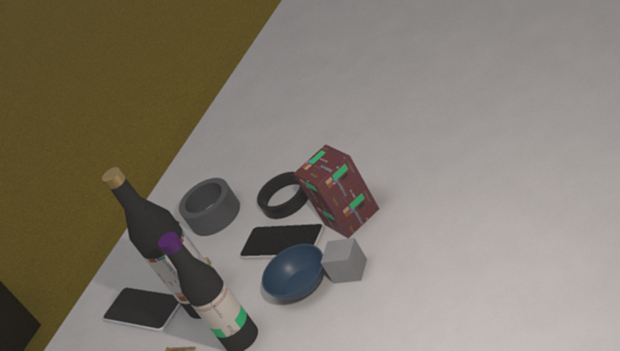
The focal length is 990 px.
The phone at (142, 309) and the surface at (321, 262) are 0.37 m apart.
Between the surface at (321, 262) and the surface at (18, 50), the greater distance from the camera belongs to the surface at (18, 50).
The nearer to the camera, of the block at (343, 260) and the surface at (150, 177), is the block at (343, 260).
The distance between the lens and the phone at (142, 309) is 1.71 m.
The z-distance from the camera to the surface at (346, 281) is 1.54 m.
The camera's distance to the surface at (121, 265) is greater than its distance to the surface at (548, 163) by 0.30 m.
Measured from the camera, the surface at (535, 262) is 1.40 m away.
